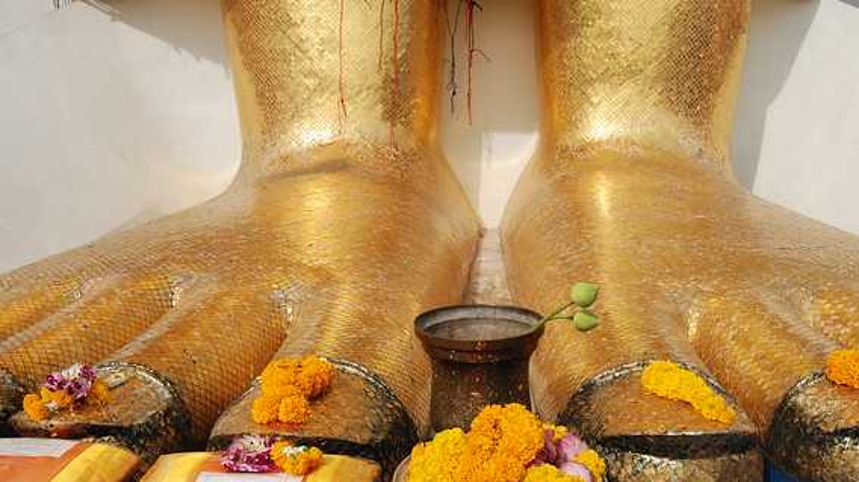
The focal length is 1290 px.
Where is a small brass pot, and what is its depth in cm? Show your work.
Position in the image: (477, 358)
Opposite edges: (430, 423), (514, 307)
Span in the image = √((514 - 430)² + (423 - 307)²) = 143 px
Real span ≈ 22.8 cm
Distance = focal length × real span / span in the image = 1290 × 22.8 / 143 = 205.7 cm
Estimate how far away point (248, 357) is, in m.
2.342
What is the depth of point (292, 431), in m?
2.028
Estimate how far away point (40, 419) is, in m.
2.091
